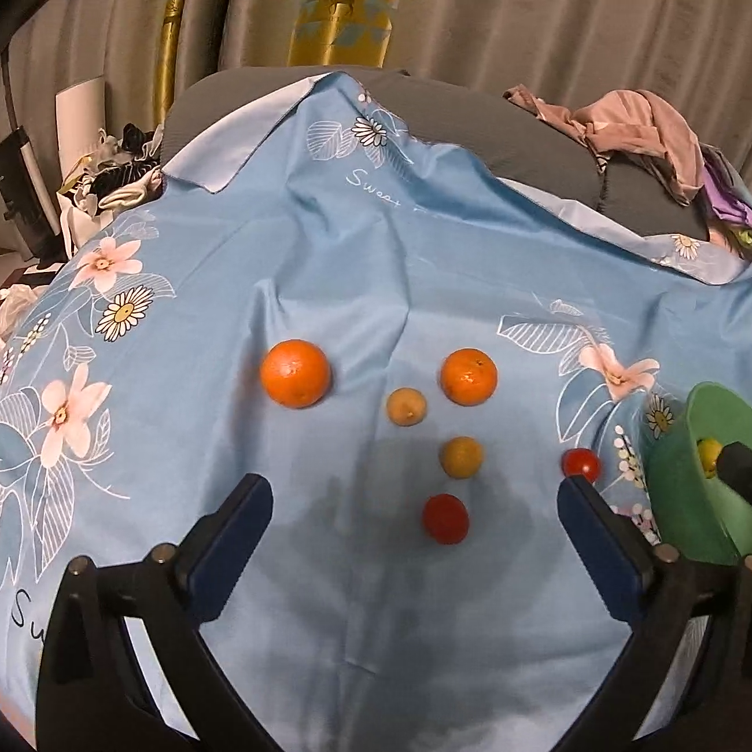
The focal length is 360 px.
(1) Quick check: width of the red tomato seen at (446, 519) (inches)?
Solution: Approximately 1.1 in.
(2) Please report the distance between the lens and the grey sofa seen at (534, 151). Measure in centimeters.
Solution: Roughly 45.8 cm from the viewpoint.
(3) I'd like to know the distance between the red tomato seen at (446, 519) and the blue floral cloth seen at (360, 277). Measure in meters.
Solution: ~0.205 m
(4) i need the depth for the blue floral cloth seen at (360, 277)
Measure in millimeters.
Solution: About 291 mm from the camera.
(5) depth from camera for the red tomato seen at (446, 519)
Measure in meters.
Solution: The camera is 0.185 m from the red tomato seen at (446, 519).
